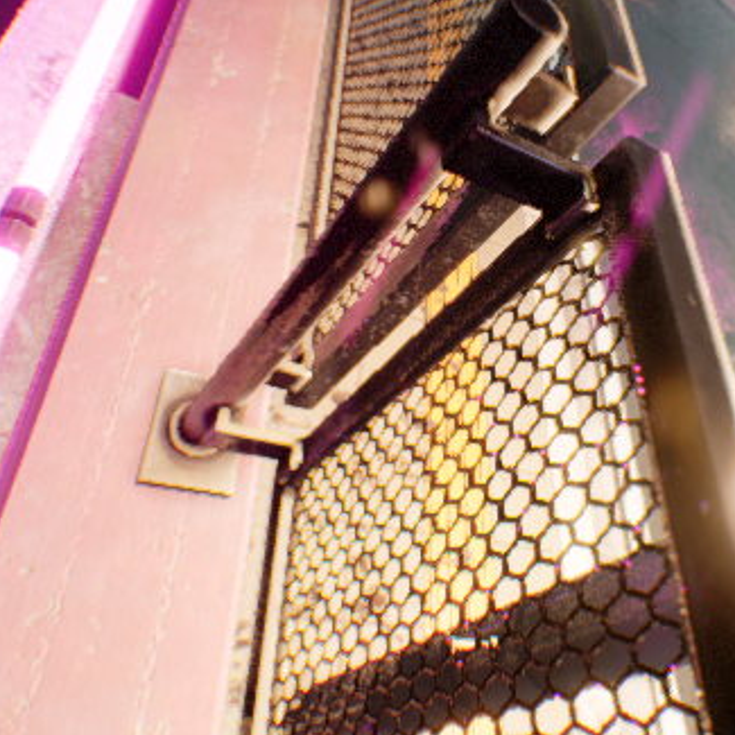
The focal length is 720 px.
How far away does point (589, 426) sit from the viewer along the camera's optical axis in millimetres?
4124

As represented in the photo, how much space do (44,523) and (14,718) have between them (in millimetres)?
315

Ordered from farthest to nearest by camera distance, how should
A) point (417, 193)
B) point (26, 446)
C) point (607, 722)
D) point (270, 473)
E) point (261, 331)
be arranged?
point (270, 473) > point (26, 446) > point (261, 331) > point (417, 193) > point (607, 722)

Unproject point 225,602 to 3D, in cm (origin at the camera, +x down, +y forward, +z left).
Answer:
(46, 169, 27)

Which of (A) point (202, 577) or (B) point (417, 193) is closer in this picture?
(B) point (417, 193)

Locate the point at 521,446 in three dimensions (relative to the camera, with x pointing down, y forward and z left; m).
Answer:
(0.36, 3.57, -0.76)

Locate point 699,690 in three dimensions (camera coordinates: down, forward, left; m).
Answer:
(0.26, 0.60, -0.27)

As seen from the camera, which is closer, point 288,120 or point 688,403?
point 688,403

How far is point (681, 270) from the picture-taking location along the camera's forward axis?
745mm

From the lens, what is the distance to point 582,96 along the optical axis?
3.12 ft

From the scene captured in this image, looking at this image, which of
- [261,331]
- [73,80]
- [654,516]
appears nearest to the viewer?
[261,331]

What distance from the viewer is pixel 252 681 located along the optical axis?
1.53m

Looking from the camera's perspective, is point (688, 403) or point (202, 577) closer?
point (688, 403)

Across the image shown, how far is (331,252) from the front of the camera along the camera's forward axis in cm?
114

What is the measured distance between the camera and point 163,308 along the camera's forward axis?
74.7 inches

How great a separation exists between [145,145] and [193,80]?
333mm

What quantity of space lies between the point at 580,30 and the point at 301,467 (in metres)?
1.03

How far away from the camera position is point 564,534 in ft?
11.4

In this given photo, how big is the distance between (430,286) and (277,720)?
0.81m

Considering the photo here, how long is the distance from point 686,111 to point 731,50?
272 centimetres

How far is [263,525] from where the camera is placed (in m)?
2.88

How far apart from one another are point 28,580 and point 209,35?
66.1 inches

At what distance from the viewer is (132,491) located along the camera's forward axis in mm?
1698
